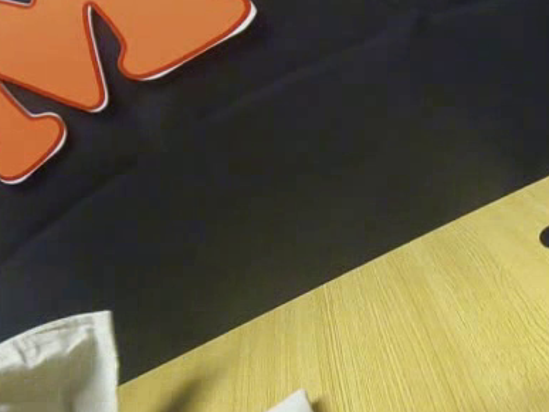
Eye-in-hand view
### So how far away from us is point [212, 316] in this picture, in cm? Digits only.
64.6

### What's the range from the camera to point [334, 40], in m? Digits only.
0.459

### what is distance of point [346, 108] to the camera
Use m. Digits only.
0.502

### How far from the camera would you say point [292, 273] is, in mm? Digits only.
618

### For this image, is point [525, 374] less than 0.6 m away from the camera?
Yes

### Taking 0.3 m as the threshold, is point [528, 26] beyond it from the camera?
Yes

